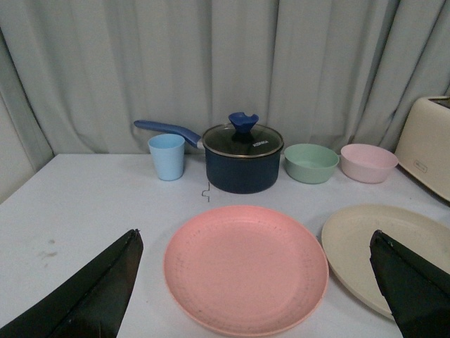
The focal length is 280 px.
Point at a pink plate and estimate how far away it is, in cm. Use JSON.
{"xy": [246, 269], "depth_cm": 40.8}
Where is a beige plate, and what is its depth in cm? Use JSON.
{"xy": [347, 232], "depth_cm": 46.6}
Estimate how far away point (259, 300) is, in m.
0.36
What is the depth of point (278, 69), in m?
0.58
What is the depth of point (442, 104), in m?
0.57
